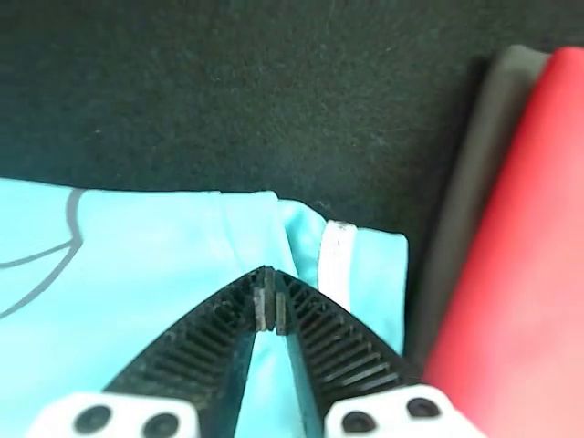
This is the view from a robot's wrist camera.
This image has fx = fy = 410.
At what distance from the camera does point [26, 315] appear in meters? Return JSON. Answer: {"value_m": 0.136}
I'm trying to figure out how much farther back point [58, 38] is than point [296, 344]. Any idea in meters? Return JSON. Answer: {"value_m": 0.040}
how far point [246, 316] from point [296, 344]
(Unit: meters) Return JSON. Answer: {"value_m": 0.018}
